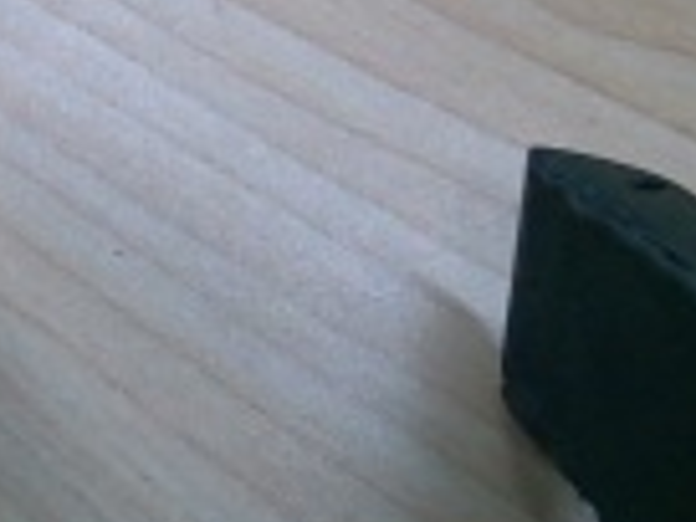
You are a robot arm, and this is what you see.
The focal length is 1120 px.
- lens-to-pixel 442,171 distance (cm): 12
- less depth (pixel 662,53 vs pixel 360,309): pixel 360,309
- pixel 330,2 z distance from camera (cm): 13
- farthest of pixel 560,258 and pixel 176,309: pixel 176,309
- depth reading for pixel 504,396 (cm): 11
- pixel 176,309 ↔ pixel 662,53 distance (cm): 6
